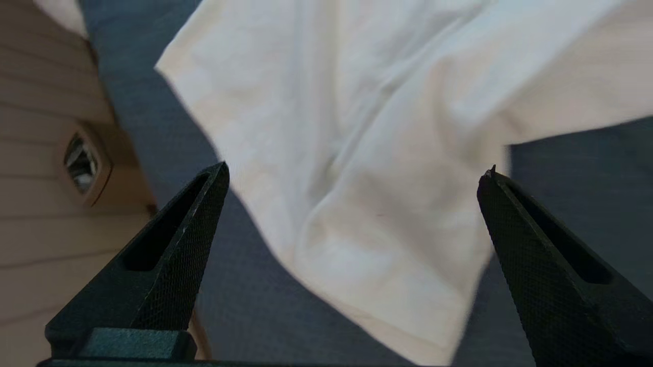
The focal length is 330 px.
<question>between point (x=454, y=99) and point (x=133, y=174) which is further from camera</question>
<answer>It would be point (x=133, y=174).</answer>
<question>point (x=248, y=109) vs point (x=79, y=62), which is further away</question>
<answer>Looks like point (x=79, y=62).</answer>
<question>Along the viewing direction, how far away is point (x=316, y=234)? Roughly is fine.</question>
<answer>196 mm.</answer>
